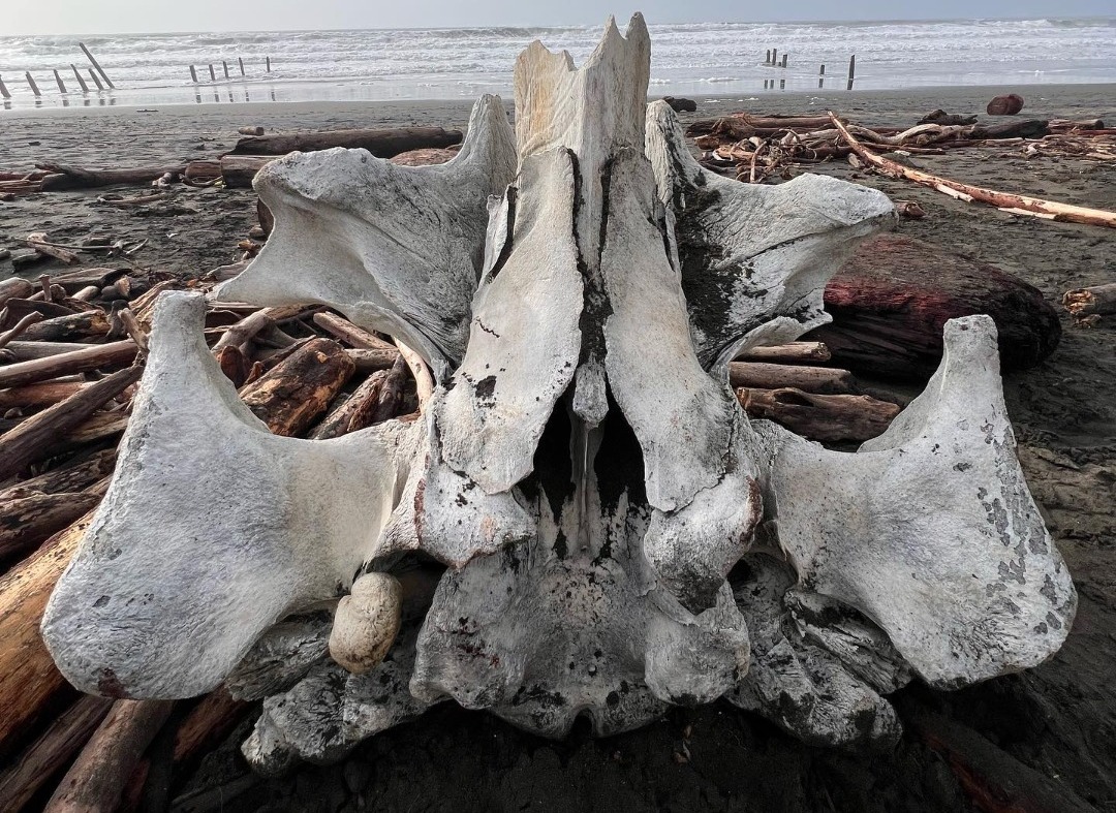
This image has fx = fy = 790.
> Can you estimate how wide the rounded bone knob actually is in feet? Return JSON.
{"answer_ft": 0.2}
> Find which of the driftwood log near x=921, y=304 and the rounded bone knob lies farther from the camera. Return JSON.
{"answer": "driftwood log"}
